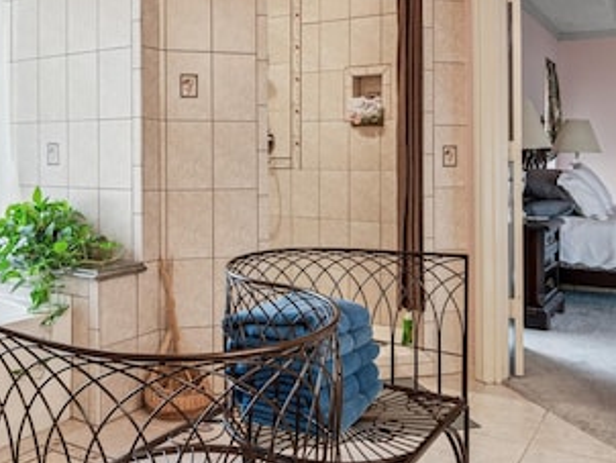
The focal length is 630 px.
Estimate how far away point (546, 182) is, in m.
4.75
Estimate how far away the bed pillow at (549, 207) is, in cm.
454.1
